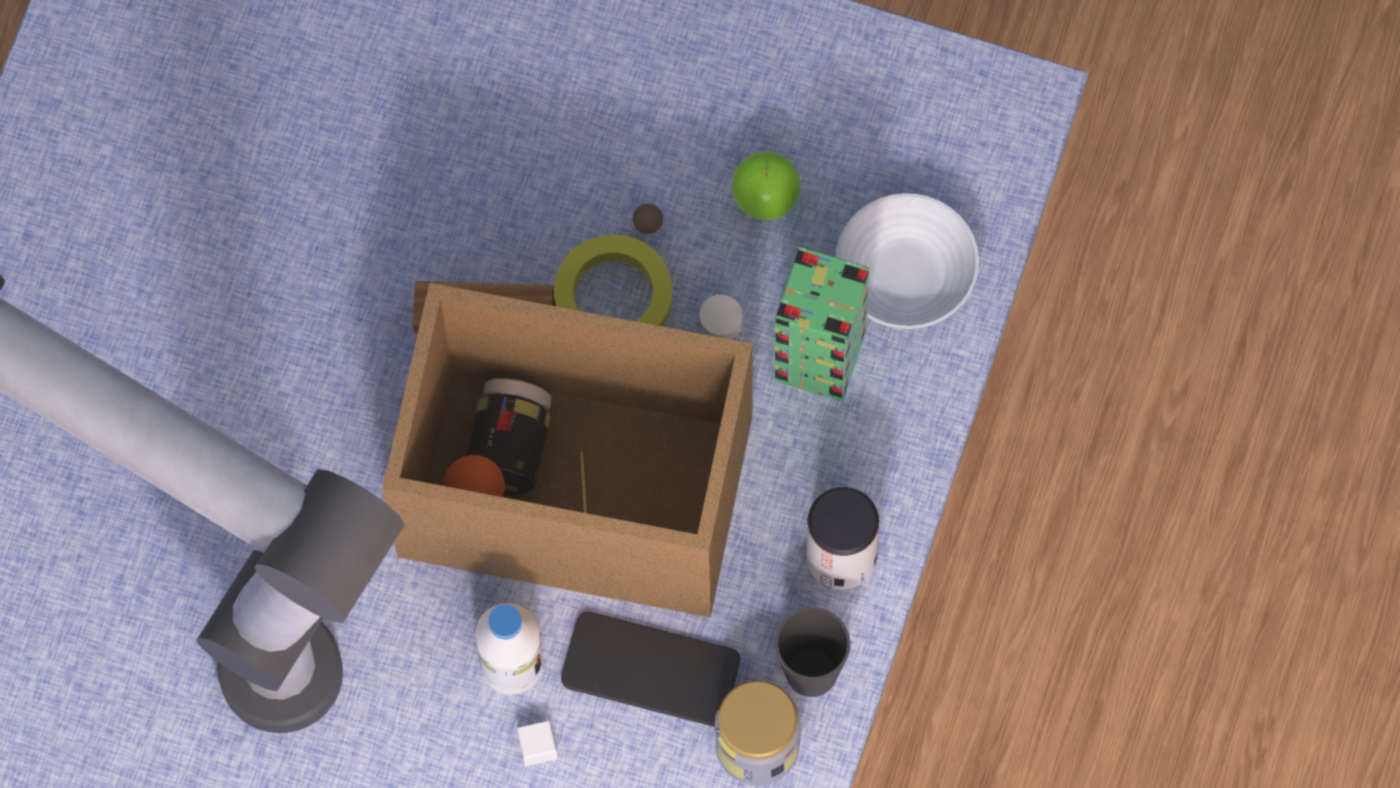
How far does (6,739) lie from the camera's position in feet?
16.973

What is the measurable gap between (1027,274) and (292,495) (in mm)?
1846

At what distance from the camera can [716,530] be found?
16.558 feet

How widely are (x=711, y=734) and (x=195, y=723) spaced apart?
48.0 cm

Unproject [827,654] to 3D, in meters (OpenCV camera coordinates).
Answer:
(0.119, 0.243, 5.186)

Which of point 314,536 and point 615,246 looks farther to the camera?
point 615,246

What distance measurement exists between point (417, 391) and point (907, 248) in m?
0.544

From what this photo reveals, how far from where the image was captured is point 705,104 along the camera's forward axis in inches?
211.13

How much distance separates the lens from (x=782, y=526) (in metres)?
5.231

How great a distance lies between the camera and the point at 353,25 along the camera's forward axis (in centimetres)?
539.1

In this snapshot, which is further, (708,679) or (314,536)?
(708,679)

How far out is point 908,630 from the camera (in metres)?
6.156

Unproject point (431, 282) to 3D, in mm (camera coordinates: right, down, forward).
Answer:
(-255, -106, 5283)

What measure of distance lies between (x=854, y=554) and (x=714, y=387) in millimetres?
208

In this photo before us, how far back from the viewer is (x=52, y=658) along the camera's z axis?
17.051 ft

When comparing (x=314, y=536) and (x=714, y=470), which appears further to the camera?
(x=714, y=470)

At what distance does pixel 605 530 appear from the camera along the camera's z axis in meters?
5.001
